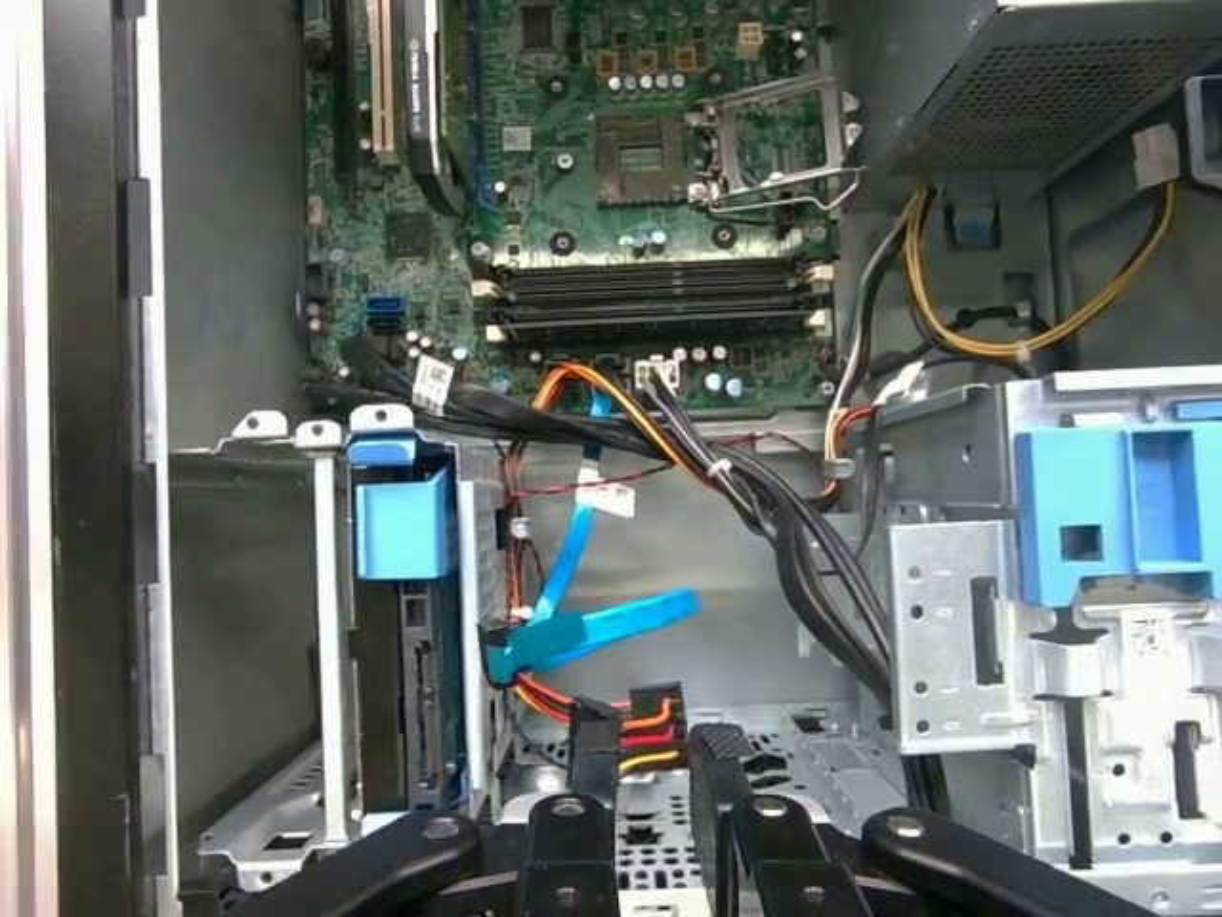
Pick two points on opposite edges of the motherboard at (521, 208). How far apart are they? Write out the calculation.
Actual size ≈ 23.8 cm
Edge pixels: (308, 208), (823, 208)
Apparent size = 823 - 308 = 515 px
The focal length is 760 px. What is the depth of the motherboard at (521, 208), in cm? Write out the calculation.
Distance = focal length × actual size / apparent size = 760 × 23.8 / 515 = 35.1 cm
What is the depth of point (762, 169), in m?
0.350
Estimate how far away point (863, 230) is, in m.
0.359
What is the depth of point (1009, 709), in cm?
19.8
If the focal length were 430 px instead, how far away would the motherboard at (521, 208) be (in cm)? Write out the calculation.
Distance = focal length × actual size / apparent size = 430 × 23.8 / 515 = 19.9 cm
